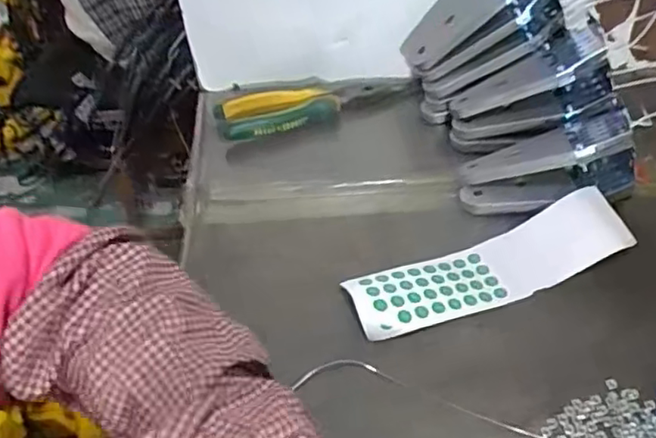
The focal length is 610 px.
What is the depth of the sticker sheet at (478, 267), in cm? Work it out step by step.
Opposite edges: (359, 319), (621, 217)
Actual size across the line of sight ~ 20.7 cm
Size in pixels = sqrt((621 - 359)**2 + (319 - 217)**2) = 281 px
Depth = focal length * actual size / size in pixels = 610 * 20.7 / 281 = 44.9 cm
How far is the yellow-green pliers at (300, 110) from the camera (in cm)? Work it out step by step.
Opposite edges: (213, 117), (409, 89)
Actual size across the line of sight ~ 19.1 cm
Size in pixels = sqrt((409 - 213)**2 + (117 - 89)**2) = 198 px
Depth = focal length * actual size / size in pixels = 610 * 19.1 / 198 = 58.8 cm
